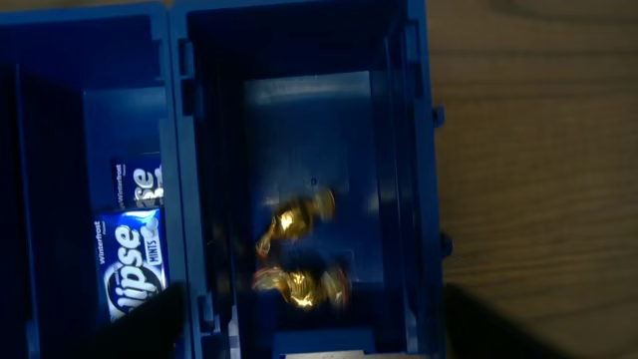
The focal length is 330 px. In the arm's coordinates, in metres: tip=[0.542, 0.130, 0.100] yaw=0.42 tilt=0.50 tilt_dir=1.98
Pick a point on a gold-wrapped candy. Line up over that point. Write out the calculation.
Gold-wrapped candy: at (295, 213)
Spot straight below the gripper: (317, 232)
Error right in the picture ≈ -0.014 m
Error up in the picture ≈ 0.012 m
Picture right, in the arm's axes = (cos(yaw), sin(yaw)) = (cos(0.42), sin(0.42)) = (0.913, 0.408)
Picture up, in the arm's axes = (-sin(yaw), cos(yaw)) = (-0.408, 0.913)
Move = error right × picture right + error up × picture up = -0.014 × (0.913, 0.408) + 0.012 × (-0.408, 0.913) = (-0.018, 0.005) m
New position = tip + move = (0.542, 0.130) + (-0.018, 0.005) = (0.524, 0.135) m
Distance to move = √((-0.018)² + 0.005²) = 0.019 m
Lined up to begin with (within 0.02 m)? 0.019 < 0.02, so yes
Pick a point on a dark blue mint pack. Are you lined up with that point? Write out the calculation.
Dark blue mint pack: at (130, 229)
Spot straight below the gripper: (317, 232)
Error right in the picture ≈ -0.090 m
Error up in the picture ≈ 0.006 m
Picture right, in the arm's axes = (cos(yaw), sin(yaw)) = (cos(0.42), sin(0.42)) = (0.913, 0.408)
Picture up, in the arm's axes = (-sin(yaw), cos(yaw)) = (-0.408, 0.913)
Move = error right × picture right + error up × picture up = -0.090 × (0.913, 0.408) + 0.006 × (-0.408, 0.913) = (-0.085, -0.031) m
New position = tip + move = (0.542, 0.130) + (-0.085, -0.031) = (0.457, 0.099) m
Distance to move = √((-0.085)² + (-0.031)²) = 0.090 m
Lined up (within 0.02 m)? 0.090 ≥ 0.02, so no
